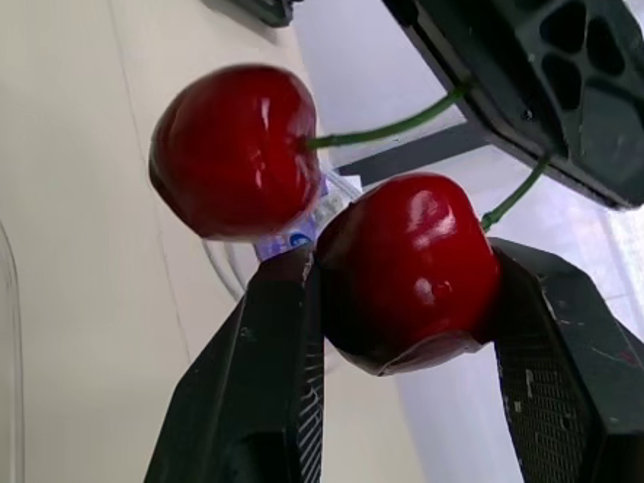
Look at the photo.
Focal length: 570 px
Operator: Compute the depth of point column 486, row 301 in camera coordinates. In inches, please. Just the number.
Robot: 3.3
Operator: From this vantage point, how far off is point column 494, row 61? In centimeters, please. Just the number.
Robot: 8.4
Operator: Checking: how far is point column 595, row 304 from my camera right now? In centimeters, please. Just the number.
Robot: 7.0
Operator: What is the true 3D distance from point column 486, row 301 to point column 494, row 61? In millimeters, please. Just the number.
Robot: 36
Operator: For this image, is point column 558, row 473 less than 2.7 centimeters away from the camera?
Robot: no
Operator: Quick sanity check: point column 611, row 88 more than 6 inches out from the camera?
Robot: no
